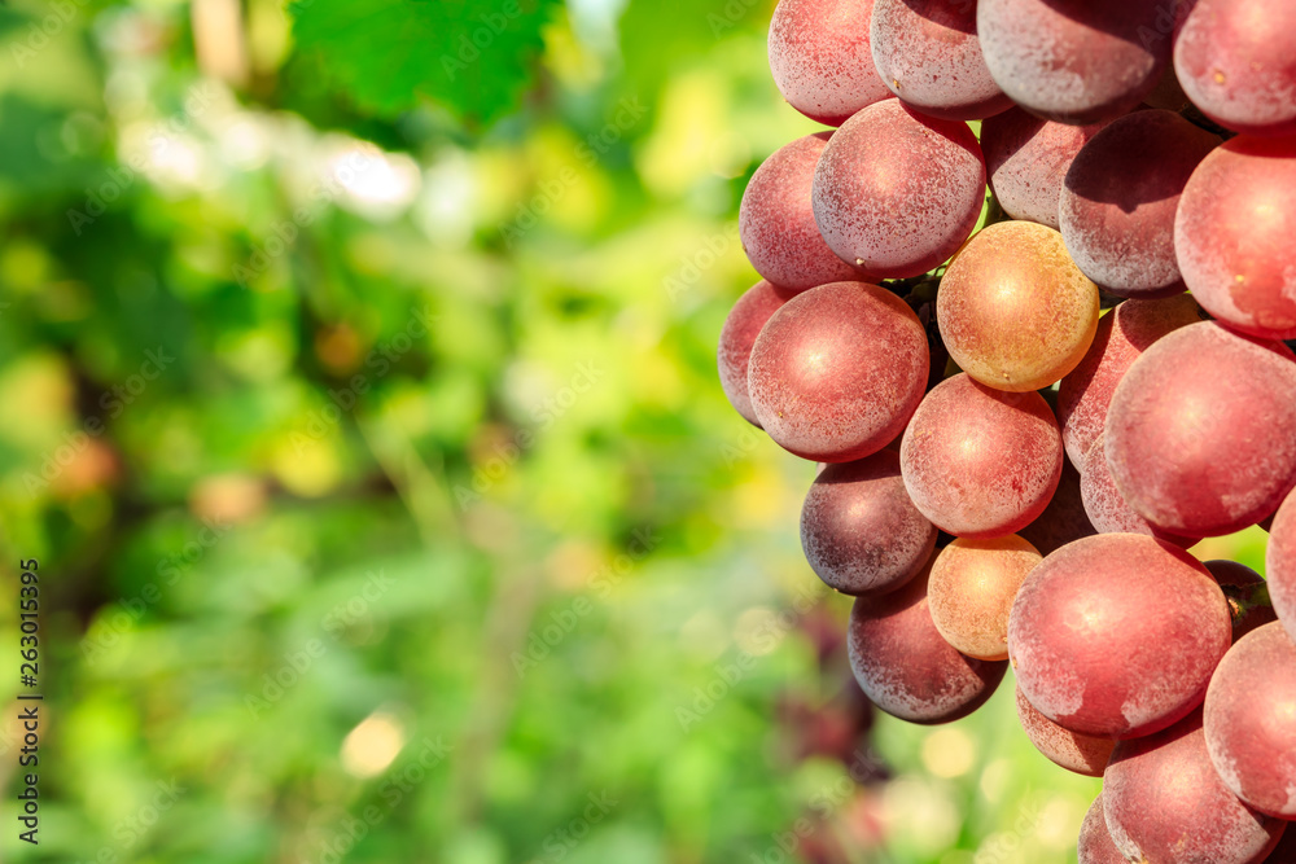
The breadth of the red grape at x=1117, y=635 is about 22 millimeters.
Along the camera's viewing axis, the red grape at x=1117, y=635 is 149 millimeters out.
